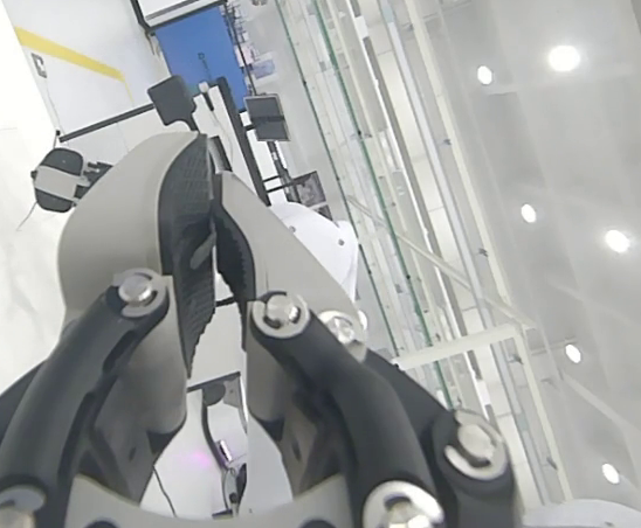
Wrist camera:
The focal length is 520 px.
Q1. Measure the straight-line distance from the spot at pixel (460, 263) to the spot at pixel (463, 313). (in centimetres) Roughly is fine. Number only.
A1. 43

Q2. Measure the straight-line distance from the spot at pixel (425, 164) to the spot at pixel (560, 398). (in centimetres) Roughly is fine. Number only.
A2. 211

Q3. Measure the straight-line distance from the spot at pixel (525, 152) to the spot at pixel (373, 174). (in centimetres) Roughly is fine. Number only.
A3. 113

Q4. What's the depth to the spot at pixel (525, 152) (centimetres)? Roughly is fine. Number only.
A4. 414

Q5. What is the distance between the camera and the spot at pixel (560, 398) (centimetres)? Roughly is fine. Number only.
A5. 499

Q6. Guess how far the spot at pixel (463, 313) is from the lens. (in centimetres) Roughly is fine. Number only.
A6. 502

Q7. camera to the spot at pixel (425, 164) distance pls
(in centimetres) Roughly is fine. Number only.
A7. 470

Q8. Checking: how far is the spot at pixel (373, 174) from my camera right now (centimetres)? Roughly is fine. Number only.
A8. 462

